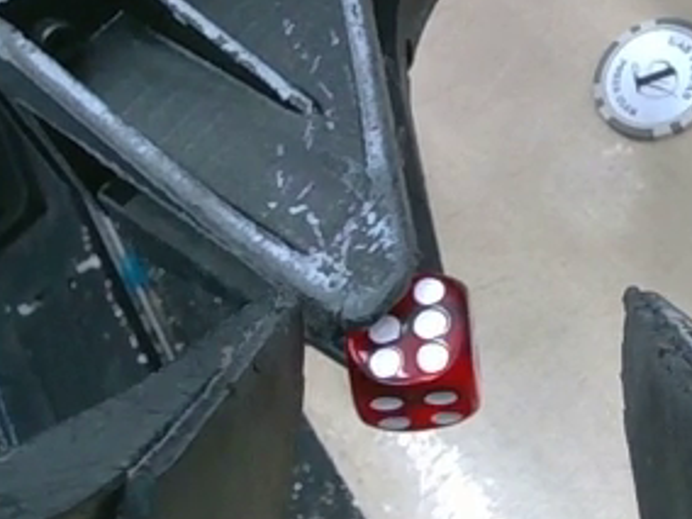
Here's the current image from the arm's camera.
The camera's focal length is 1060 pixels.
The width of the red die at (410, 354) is 1.7cm.
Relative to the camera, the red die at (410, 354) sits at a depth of 14.4cm.
